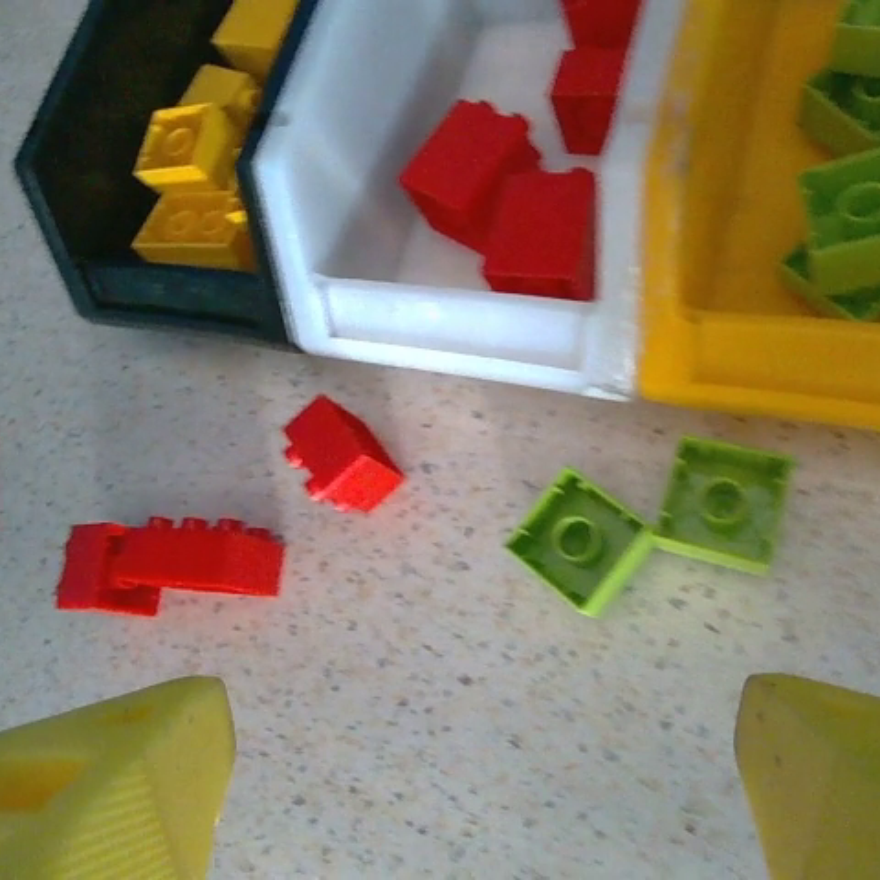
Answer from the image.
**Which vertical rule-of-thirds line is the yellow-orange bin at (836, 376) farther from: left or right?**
left

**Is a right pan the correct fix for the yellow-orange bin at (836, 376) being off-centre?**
yes

